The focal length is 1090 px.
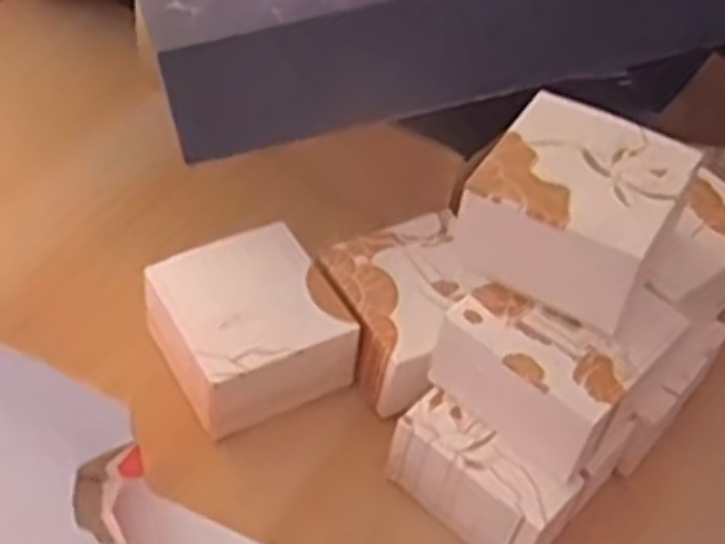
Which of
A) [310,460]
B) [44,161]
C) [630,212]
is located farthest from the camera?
[44,161]

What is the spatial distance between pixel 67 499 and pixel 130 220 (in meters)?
0.234

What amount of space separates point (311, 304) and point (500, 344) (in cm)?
11.3

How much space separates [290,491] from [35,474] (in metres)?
0.136

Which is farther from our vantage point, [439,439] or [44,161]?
[44,161]

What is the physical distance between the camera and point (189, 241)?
68.7 centimetres

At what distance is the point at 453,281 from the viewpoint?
1.945 feet

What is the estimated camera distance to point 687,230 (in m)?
0.567

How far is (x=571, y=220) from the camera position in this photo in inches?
19.16

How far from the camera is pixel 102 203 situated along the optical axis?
0.696m

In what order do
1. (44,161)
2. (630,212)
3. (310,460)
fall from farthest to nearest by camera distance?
(44,161)
(310,460)
(630,212)

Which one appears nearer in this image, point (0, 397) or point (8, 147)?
point (0, 397)

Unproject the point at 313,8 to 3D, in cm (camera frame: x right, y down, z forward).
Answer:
(-2.7, -14.6, 60.7)

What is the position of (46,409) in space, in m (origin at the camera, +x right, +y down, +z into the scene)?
(-0.149, 0.065, 0.508)

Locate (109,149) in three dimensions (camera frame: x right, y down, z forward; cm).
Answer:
(-16.9, -8.2, 72.1)

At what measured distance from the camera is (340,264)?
0.598 metres

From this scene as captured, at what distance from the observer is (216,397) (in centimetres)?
57.9

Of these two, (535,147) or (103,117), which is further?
(103,117)

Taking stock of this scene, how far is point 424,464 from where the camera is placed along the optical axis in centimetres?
53.2

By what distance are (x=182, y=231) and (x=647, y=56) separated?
0.303 meters

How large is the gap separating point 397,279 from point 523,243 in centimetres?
10.7

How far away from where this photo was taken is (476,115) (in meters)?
0.609

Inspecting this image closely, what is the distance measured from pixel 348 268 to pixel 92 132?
0.236 m
